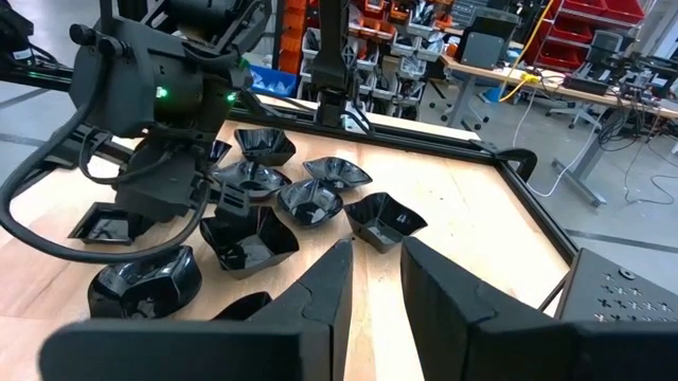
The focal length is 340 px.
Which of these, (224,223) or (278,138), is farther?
(278,138)

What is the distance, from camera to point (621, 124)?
2519 millimetres

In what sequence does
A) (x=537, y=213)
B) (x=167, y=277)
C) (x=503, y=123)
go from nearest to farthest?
(x=167, y=277), (x=537, y=213), (x=503, y=123)

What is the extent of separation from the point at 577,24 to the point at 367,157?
14.504ft

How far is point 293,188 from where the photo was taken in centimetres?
47.8

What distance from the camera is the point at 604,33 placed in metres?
3.493

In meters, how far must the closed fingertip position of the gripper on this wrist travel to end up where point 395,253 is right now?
0.351

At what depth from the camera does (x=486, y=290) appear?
0.070 metres

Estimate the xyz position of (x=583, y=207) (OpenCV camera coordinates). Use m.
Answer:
(1.833, 0.110, 2.604)

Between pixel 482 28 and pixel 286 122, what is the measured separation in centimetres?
192.1

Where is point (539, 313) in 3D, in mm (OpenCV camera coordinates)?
(35, 21, 61)

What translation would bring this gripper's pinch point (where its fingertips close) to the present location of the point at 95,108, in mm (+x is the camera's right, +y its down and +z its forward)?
(-177, -76, 124)

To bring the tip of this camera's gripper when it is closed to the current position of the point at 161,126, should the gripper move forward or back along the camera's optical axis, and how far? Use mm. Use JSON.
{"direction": "forward", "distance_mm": 149}

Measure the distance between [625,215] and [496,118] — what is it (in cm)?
169.9

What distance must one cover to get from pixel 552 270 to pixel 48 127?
288.1cm

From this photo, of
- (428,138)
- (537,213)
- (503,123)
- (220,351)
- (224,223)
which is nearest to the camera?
(220,351)

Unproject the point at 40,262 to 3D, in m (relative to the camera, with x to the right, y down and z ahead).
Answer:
(-0.295, 0.068, 0.338)

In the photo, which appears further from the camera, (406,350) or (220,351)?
(406,350)

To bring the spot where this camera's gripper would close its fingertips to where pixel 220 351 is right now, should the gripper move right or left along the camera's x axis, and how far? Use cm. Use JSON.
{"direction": "left", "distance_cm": 2.3}

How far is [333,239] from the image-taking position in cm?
44.9

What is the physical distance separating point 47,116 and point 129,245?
8.902 feet

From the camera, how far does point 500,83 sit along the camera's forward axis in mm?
2212

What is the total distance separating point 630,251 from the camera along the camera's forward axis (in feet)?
7.330

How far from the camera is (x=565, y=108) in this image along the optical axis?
442.6 centimetres

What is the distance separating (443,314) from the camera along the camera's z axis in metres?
0.071

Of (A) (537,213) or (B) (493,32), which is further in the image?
(B) (493,32)

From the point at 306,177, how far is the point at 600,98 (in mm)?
2472
